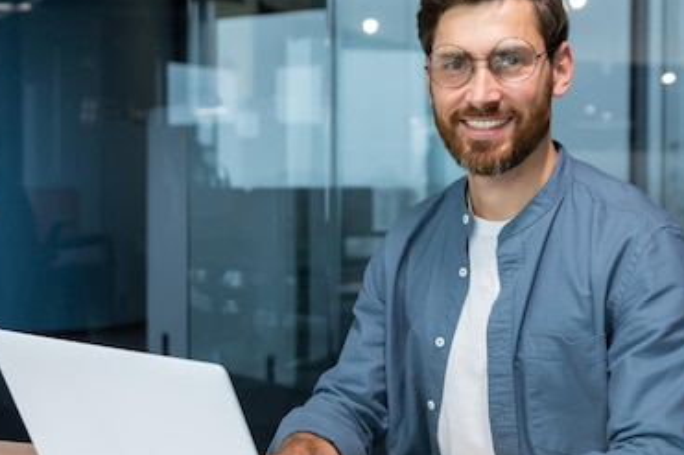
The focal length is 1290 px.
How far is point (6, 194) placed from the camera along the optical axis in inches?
197

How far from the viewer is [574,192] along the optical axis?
196cm

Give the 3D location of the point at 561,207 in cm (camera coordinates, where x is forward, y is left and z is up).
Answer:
(195, -33, 3)

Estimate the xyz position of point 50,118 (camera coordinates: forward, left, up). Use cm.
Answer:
(500, 113, 42)

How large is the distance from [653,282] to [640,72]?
3.06 metres

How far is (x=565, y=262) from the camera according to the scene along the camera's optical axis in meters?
1.89

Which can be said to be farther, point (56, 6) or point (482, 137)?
point (56, 6)

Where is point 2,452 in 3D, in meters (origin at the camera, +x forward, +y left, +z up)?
(2.06, 0.54, -0.36)

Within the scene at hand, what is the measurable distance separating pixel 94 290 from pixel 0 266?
14.8 inches

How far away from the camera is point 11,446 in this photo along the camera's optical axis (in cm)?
211

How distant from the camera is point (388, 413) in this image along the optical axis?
6.78 ft

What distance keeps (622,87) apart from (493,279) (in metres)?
2.88

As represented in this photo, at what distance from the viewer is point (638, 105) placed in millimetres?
4708

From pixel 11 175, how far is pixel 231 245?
35.4 inches

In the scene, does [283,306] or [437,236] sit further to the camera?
[283,306]

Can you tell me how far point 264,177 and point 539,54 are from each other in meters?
3.23

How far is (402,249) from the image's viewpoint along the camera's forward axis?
2.12 metres

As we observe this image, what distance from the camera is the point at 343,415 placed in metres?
1.99

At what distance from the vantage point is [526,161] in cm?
199

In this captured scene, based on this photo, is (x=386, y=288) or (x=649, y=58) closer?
(x=386, y=288)

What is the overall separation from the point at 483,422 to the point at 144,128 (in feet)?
11.0
